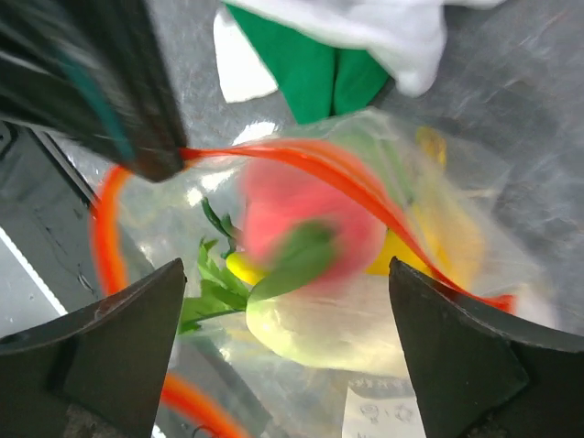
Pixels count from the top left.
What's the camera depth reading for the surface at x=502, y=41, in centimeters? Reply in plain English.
Depth: 28.2 cm.
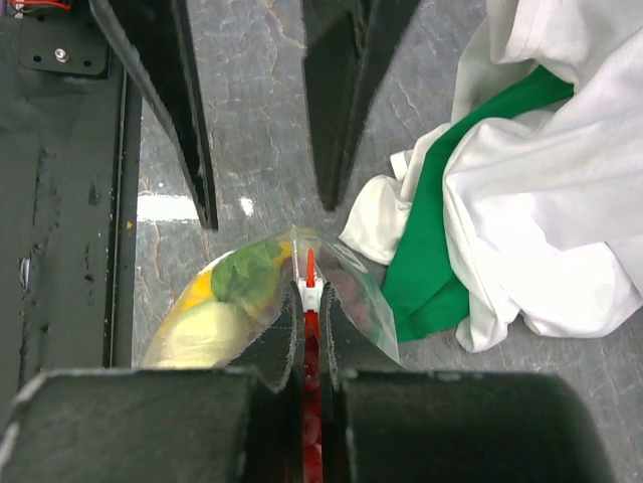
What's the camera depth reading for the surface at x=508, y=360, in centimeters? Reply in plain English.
Depth: 40.9 cm.
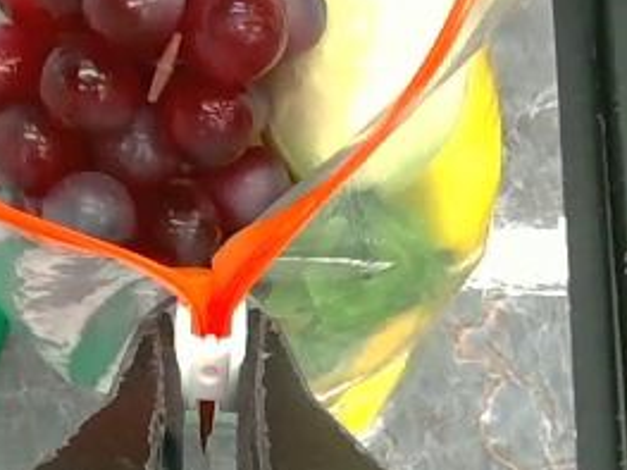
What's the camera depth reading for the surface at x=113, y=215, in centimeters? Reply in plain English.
Depth: 18.6 cm.
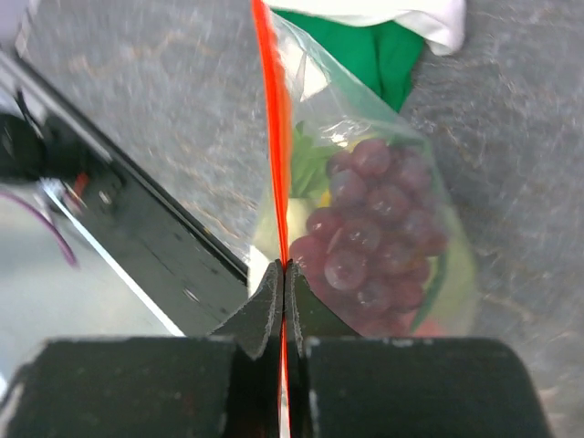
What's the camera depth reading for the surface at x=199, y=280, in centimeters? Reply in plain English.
Depth: 46.4 cm.
